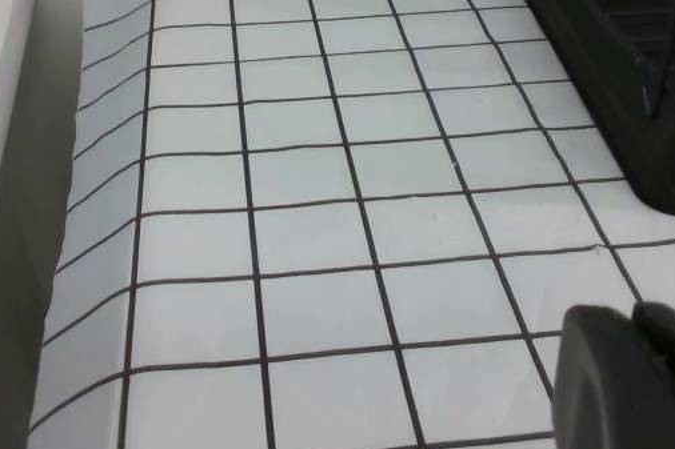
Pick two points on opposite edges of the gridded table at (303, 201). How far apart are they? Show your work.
Physical size ≈ 27.1 cm
Endpoints: (70, 201), (636, 201)
Size in the image = 636 − 70 = 566 px
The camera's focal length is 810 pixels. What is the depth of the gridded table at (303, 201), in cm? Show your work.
Distance from the camera = focal length × physical size ÷ size in the image = 810 × 27.1 ÷ 566 = 38.8 cm
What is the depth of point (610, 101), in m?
0.41
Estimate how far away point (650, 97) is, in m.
0.38
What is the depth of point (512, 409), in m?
0.30
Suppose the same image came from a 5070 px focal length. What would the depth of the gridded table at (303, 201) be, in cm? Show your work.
Distance from the camera = focal length × physical size ÷ size in the image = 5070 × 27.1 ÷ 566 = 242.8 cm
